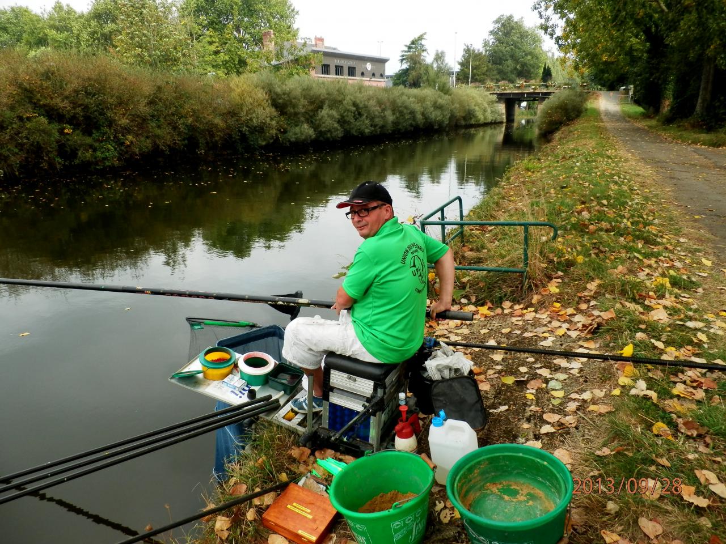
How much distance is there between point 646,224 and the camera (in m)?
8.02

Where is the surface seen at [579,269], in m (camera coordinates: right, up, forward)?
(2.60, 0.03, 6.19)

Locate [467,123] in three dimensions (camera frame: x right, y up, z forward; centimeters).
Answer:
(1056, 1510, 5241)

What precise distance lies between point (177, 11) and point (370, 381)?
4512 cm

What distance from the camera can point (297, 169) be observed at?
22.0 meters

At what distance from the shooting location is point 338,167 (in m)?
23.1

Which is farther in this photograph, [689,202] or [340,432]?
[689,202]

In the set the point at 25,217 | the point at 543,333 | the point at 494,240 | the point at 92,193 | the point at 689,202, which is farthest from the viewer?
the point at 92,193

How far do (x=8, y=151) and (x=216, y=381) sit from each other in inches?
623

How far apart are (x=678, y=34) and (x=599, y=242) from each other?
19216mm

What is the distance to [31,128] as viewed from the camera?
16.0 m

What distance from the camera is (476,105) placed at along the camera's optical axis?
173ft

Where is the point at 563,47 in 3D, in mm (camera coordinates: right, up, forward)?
(11236, 12570, 28953)

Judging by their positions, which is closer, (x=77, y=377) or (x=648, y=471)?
(x=648, y=471)

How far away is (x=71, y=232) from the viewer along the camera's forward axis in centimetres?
1166

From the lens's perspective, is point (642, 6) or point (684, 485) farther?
point (642, 6)

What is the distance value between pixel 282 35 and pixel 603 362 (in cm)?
4614

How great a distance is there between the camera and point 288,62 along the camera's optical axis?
45688 mm

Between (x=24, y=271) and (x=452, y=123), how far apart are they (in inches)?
1754

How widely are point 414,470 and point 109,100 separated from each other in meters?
20.0

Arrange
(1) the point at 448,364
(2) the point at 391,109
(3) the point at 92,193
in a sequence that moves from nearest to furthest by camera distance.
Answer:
(1) the point at 448,364, (3) the point at 92,193, (2) the point at 391,109

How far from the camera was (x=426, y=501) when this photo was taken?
8.48 ft

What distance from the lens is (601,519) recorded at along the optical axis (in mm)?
2762
